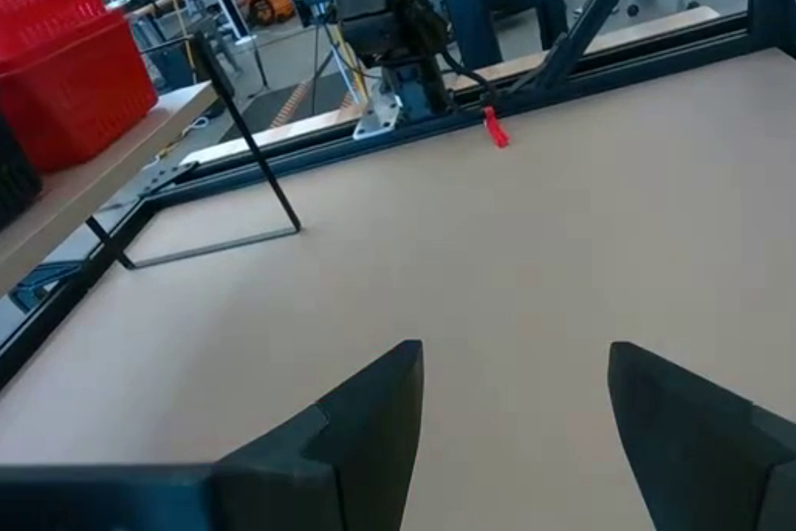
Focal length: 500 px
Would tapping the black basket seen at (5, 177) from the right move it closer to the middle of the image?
No
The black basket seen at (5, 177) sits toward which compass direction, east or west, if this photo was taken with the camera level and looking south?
East
